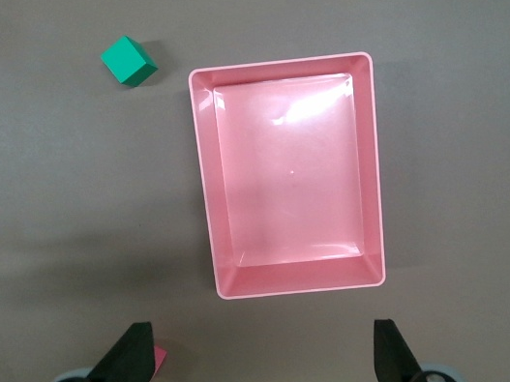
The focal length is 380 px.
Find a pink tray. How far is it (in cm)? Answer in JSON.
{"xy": [374, 168], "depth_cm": 51.8}
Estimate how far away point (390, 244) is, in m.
0.623
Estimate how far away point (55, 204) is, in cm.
62.3
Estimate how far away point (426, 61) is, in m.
0.574
